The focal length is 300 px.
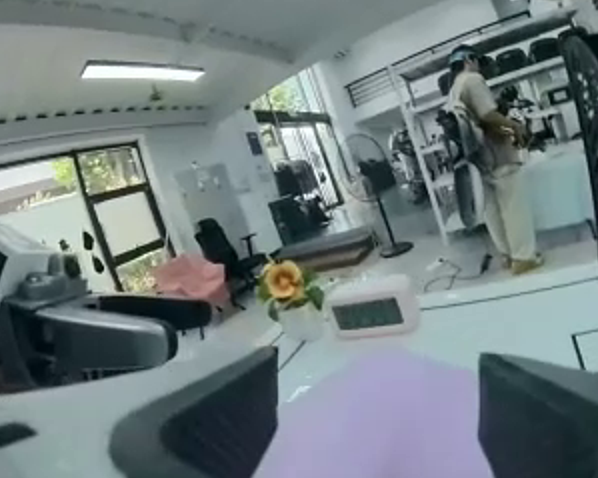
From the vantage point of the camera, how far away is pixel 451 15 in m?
5.317

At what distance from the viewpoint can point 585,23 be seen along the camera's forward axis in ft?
5.091

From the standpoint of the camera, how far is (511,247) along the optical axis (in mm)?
1695

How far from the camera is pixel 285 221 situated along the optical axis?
5.302 meters

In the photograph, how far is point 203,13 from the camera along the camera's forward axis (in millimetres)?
2354

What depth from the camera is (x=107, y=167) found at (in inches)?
149.97

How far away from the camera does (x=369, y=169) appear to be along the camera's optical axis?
3517 mm

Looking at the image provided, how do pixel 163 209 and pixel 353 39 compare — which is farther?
pixel 163 209

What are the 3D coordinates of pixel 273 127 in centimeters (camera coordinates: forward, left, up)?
(538.5, 52.6, 202.8)

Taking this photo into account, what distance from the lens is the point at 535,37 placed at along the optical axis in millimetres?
2016

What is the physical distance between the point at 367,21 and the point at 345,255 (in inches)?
113.67

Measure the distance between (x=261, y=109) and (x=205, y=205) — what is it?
2.132 metres

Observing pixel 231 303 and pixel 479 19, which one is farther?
pixel 479 19

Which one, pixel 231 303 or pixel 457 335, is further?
pixel 231 303

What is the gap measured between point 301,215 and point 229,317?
2.507 metres

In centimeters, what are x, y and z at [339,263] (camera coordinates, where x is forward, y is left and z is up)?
(367.4, -47.7, -29.7)

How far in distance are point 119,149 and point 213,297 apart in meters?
2.452

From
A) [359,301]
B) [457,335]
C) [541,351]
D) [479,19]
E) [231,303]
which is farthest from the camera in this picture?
[479,19]

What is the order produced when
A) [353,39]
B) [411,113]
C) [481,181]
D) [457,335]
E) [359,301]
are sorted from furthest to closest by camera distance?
[353,39] → [411,113] → [481,181] → [359,301] → [457,335]

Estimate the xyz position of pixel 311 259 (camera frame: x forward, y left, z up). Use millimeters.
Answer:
(4109, -155, -271)

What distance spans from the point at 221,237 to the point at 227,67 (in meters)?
2.227

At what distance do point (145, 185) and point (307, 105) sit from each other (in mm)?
3250

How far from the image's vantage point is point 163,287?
10.898 feet
